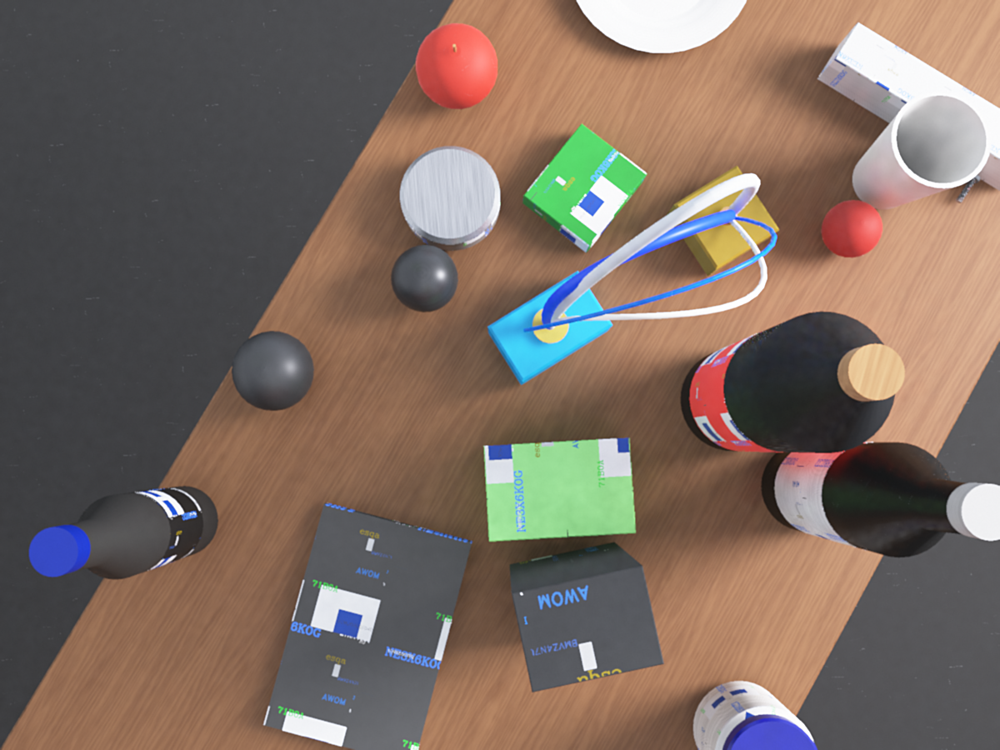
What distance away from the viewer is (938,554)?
152.1 centimetres

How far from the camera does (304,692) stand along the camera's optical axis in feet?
2.527

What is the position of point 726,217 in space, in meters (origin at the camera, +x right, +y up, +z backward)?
(0.171, 0.119, -0.697)

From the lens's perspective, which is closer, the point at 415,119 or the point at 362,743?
the point at 362,743

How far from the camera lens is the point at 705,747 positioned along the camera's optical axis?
2.390ft

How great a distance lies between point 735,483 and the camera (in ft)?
2.609

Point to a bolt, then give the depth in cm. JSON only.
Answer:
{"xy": [967, 188], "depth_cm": 80.8}

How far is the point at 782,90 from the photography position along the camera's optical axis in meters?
0.822

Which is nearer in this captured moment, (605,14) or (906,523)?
(906,523)

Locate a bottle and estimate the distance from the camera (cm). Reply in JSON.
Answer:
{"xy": [794, 387], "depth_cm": 54.0}

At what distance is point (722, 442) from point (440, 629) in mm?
281

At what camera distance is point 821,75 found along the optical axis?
81.3cm

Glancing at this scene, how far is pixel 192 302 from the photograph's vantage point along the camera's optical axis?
5.097 ft

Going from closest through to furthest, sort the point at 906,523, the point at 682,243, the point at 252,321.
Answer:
the point at 906,523 < the point at 682,243 < the point at 252,321

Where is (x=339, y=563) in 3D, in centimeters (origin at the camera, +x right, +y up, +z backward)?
(-13.5, -15.9, -77.8)

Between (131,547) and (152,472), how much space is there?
3.148 ft

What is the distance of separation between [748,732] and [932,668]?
3.291 ft

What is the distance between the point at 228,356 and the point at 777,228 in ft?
3.402

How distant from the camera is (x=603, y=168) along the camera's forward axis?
79.0cm
